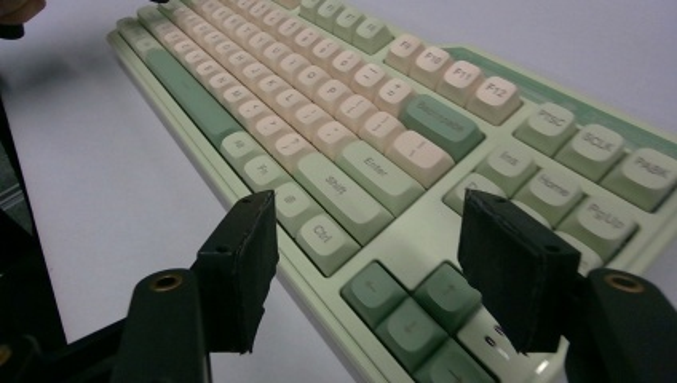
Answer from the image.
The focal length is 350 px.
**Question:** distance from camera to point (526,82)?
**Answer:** 0.169 m

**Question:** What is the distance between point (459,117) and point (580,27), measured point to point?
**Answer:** 0.155 m

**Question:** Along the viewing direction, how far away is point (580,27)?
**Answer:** 0.232 m

